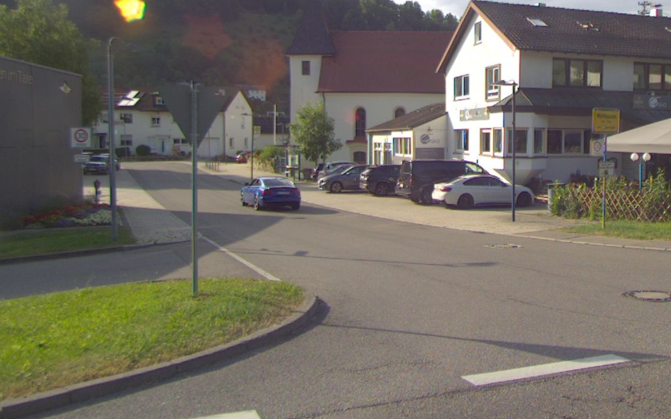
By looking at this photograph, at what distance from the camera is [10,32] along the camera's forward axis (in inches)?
2230

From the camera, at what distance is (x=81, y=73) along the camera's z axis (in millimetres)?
59050

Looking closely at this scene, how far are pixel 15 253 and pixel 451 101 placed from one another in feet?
89.1

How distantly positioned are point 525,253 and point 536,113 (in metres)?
18.0

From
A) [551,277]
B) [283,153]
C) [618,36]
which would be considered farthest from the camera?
[283,153]

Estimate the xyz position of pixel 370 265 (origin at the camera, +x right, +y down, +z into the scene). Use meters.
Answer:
(0.61, 0.90, 10.90)

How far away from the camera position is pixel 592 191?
20251 millimetres

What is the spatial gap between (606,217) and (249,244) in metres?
9.92

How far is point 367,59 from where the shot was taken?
64.6 metres

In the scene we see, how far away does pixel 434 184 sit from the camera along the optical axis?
2715 centimetres

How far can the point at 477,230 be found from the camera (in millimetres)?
17083

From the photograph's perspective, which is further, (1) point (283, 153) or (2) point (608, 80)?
(1) point (283, 153)

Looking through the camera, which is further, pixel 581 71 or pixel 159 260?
pixel 581 71

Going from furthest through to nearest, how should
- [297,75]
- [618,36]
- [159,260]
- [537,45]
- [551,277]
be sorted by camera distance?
[297,75]
[618,36]
[537,45]
[159,260]
[551,277]

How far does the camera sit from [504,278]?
9.08 metres

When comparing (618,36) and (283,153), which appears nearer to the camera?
(618,36)

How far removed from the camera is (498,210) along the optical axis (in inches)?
912

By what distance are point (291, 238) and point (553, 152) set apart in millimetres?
18765

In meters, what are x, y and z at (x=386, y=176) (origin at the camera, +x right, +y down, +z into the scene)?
(2.77, -1.72, 34.57)

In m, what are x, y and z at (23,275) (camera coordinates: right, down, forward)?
(-5.51, 1.10, 12.81)

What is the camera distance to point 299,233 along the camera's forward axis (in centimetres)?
1710

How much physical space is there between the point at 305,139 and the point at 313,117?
2.10 meters

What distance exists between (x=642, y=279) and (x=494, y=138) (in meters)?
21.8
